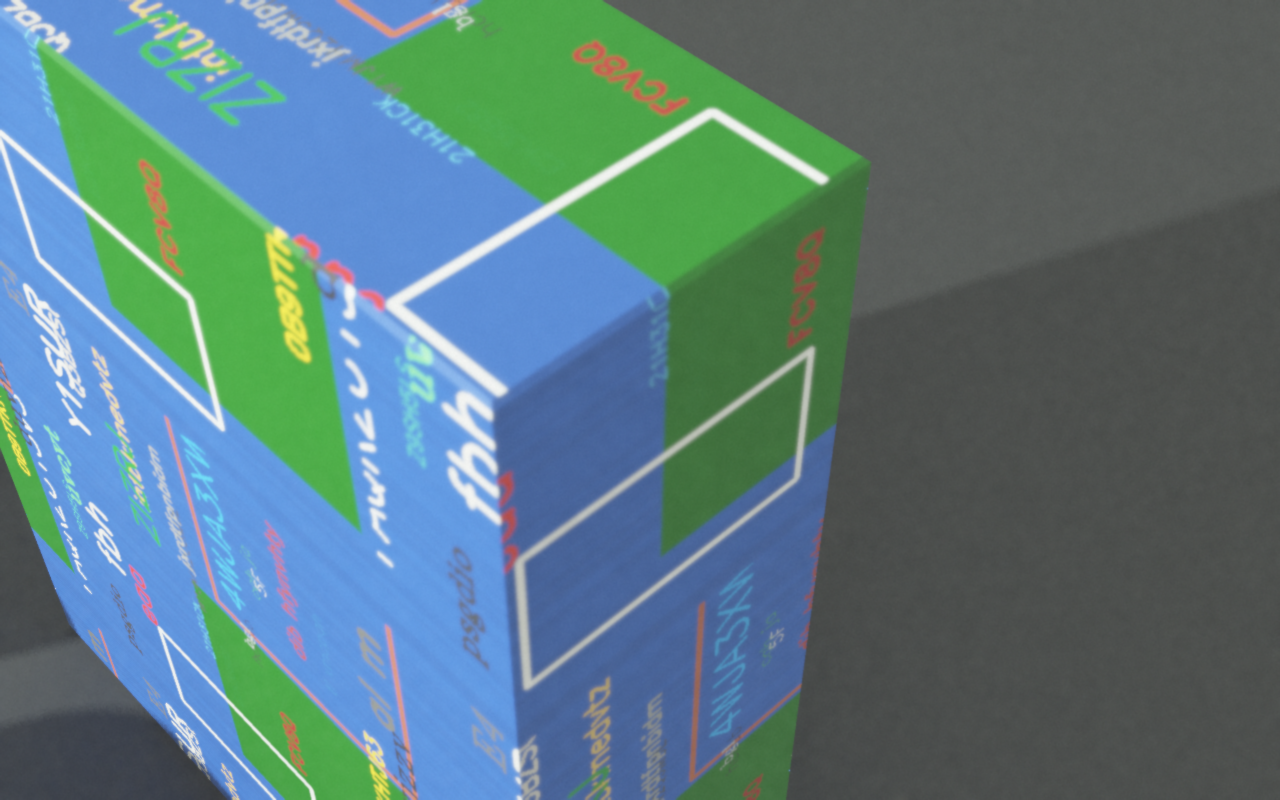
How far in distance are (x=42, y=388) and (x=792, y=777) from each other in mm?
179

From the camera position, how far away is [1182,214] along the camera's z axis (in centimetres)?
51.3

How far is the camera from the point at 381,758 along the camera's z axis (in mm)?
269

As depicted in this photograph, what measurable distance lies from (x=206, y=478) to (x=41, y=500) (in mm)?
113

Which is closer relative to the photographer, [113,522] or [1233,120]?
[113,522]

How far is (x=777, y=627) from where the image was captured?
0.858ft

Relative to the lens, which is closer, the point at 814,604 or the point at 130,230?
the point at 130,230

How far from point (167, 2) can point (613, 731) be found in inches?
4.51

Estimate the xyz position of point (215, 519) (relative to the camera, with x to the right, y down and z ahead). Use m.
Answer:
(-0.066, 0.019, 0.269)

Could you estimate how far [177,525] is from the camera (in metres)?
0.29

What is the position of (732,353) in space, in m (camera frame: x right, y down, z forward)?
(0.011, -0.006, 0.205)

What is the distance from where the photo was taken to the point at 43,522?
367 millimetres

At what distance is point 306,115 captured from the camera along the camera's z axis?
20.8 cm

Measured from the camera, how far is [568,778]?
0.24 metres

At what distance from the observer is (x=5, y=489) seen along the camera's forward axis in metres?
0.43

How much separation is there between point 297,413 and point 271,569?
51 millimetres

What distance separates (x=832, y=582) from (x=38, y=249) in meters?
0.22

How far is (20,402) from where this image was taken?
0.33 m

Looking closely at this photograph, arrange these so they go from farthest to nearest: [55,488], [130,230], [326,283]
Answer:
1. [55,488]
2. [130,230]
3. [326,283]

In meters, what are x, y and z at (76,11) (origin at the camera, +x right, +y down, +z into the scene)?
(-0.073, -0.050, 0.223)

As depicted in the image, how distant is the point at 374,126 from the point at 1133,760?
25.3cm

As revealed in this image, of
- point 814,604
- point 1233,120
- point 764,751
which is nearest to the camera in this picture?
point 764,751
